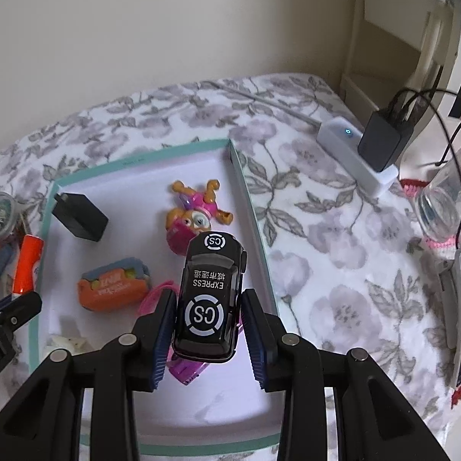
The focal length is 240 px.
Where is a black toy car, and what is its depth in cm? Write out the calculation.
Pixel: (215, 263)
Endpoints: (181, 292), (239, 300)
Span in the image = √((239 − 181)² + (300 − 292)²) = 59 px
True span ≈ 2.8 cm
Distance = focal length × true span / span in the image = 240 × 2.8 / 59 = 11.4 cm
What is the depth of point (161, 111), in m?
0.340
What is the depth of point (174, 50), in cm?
33.3
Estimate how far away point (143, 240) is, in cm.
23.3
